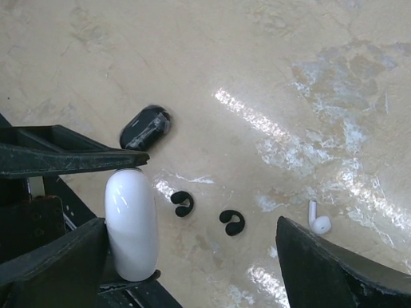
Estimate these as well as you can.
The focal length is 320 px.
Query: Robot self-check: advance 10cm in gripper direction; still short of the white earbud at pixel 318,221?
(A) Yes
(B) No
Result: (B) No
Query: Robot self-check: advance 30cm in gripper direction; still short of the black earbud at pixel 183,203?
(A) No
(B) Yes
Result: (A) No
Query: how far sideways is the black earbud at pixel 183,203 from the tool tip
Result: 1.2cm to the left
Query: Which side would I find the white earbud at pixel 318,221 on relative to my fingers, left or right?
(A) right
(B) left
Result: (A) right
